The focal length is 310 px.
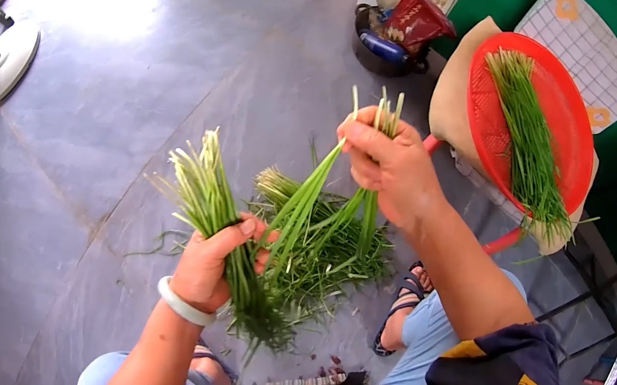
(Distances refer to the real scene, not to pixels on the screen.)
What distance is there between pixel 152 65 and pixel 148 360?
2.783 ft

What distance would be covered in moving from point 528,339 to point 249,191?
0.68 meters

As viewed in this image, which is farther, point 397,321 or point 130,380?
point 397,321

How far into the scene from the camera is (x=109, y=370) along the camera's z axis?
28.9cm

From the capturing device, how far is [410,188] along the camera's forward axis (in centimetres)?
26.7

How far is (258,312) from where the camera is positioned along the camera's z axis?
34.9 centimetres

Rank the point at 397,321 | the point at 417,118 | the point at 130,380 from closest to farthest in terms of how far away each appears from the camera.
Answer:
the point at 130,380, the point at 397,321, the point at 417,118

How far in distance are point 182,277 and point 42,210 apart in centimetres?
74.5

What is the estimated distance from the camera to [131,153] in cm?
74.0

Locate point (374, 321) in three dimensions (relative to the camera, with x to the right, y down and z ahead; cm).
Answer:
(17.8, 33.3, 75.4)

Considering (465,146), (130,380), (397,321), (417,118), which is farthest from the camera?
(417,118)

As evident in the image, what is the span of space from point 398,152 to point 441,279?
0.474ft

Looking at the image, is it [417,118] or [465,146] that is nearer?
[465,146]

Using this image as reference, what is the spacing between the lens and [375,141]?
0.27m

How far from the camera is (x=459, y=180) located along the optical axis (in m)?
0.84

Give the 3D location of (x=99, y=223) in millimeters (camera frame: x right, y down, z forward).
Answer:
(-555, 84, 699)

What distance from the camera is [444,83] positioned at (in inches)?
20.86

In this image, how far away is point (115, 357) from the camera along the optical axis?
30.8 centimetres

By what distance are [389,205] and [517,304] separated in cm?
18.5

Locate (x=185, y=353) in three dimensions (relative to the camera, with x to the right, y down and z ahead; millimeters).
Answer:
(-128, 175, 287)

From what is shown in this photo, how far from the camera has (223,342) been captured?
68.9cm

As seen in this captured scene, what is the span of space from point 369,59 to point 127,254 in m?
0.86

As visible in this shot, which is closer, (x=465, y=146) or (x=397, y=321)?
(x=465, y=146)
